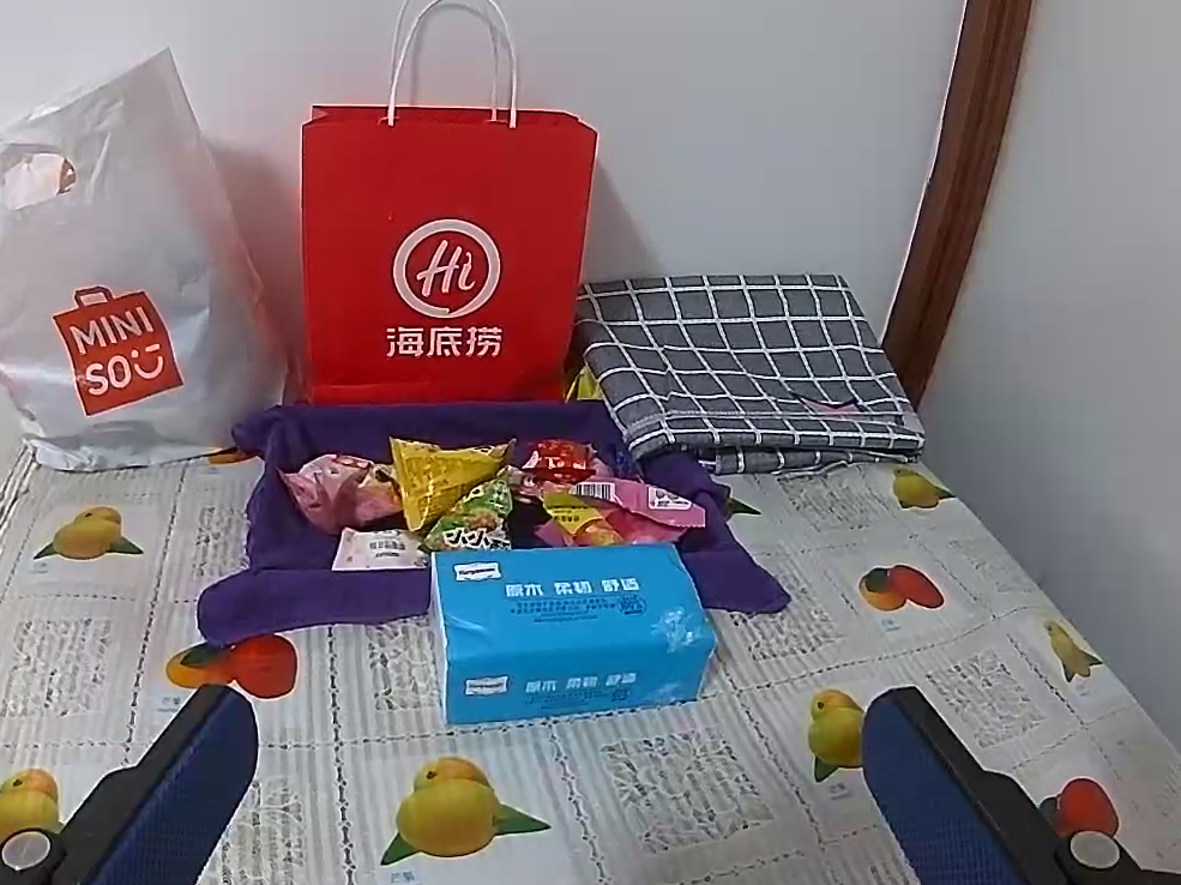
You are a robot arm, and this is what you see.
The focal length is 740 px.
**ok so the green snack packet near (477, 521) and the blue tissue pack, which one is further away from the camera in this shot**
the green snack packet

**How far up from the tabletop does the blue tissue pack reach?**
59 mm

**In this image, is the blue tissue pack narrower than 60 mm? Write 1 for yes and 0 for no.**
0

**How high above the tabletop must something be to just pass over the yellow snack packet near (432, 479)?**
64 mm

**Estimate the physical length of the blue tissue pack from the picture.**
155 mm

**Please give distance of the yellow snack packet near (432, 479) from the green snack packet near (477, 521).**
47 mm

